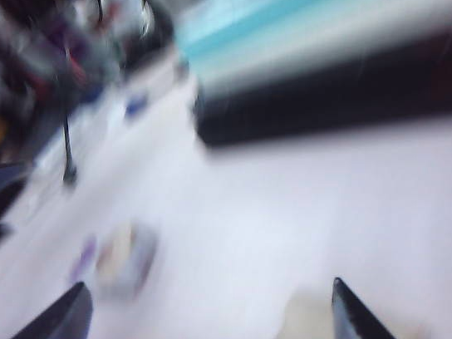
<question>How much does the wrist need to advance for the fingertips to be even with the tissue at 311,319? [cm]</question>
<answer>6.3 centimetres</answer>
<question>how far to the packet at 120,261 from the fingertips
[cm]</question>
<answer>25.4 centimetres</answer>
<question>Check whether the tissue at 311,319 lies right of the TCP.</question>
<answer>yes</answer>
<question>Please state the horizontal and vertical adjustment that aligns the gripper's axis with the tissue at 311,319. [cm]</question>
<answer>right 4.1 centimetres and down 10.9 centimetres</answer>
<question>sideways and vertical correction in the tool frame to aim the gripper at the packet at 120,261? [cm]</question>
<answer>left 10.3 centimetres and down 17.3 centimetres</answer>
